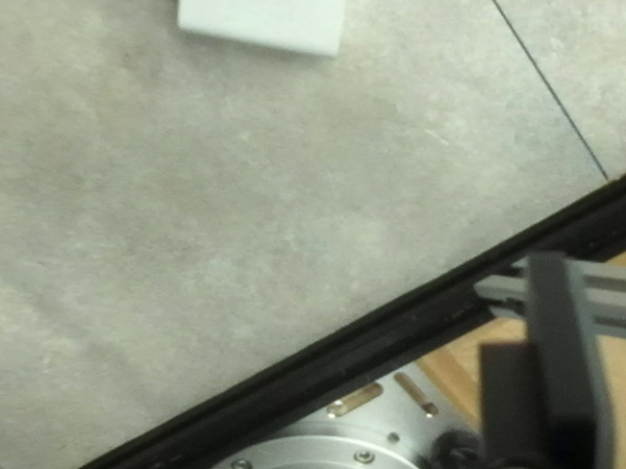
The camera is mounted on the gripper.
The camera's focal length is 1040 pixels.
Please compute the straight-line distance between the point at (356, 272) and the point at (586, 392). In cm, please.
~31.3 cm
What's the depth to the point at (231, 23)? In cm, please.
~34.5 cm
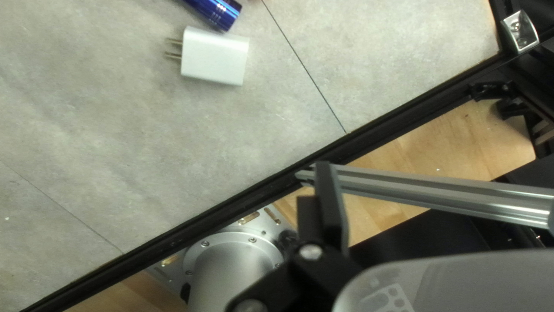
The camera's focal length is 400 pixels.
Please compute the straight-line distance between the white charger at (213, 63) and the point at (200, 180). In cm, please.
~14.4 cm
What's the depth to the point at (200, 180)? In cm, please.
~43.0 cm
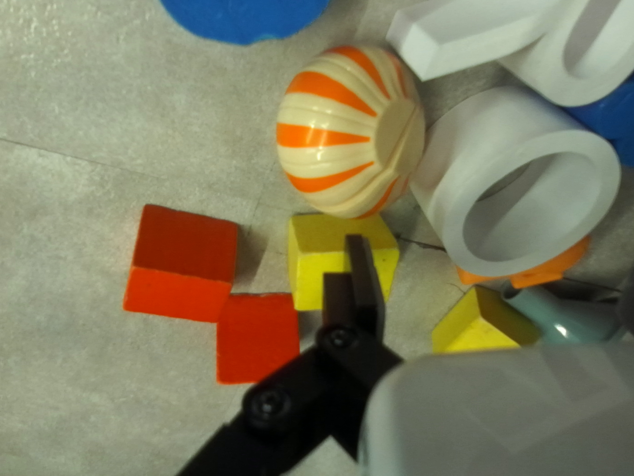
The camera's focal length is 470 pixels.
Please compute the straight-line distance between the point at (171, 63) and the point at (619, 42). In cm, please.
~14.1 cm
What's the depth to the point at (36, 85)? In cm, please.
~15.8 cm
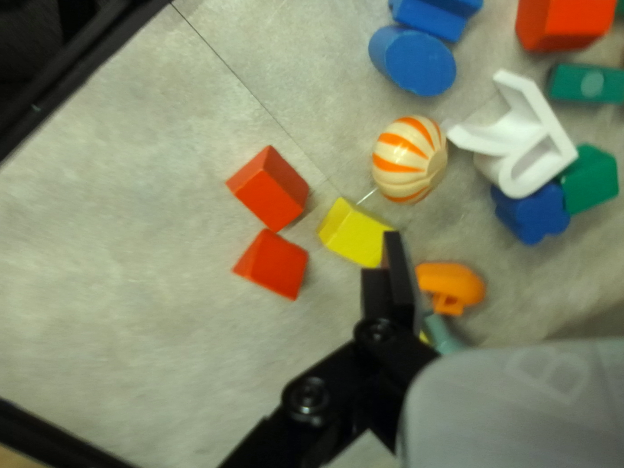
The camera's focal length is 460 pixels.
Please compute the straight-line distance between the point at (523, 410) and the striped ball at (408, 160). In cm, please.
~21.7 cm
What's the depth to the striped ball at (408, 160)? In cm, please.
~27.2 cm
